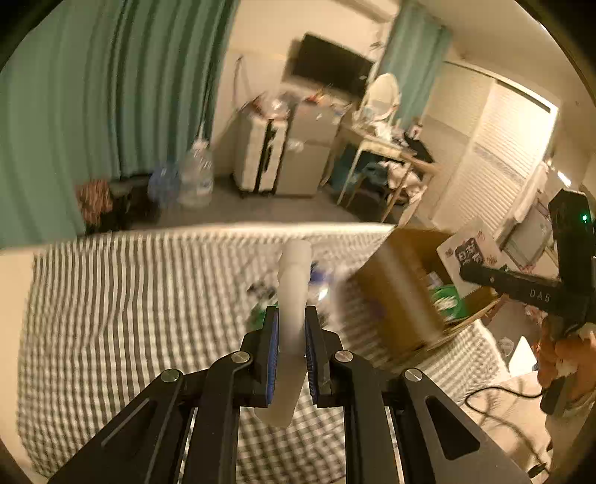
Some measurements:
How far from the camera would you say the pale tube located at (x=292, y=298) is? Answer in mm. 123 millimetres
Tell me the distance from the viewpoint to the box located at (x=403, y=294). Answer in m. 0.360 metres
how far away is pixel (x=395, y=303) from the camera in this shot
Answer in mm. 375 millimetres
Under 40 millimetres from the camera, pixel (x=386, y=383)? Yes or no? no
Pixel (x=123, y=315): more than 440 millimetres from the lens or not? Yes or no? no
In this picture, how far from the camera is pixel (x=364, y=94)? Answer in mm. 1652 millimetres
